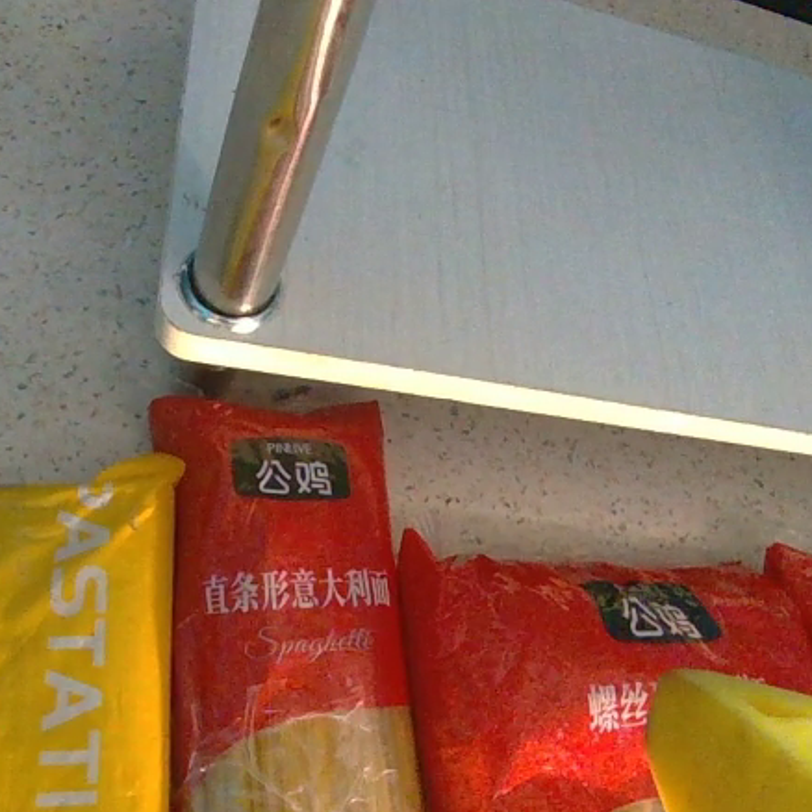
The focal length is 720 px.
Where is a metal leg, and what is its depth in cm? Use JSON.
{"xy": [304, 45], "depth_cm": 13.4}
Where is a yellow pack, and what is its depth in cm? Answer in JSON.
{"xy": [36, 586], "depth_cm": 20.4}
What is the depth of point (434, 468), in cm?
28.6
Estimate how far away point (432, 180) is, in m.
0.254
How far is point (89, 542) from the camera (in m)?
0.212
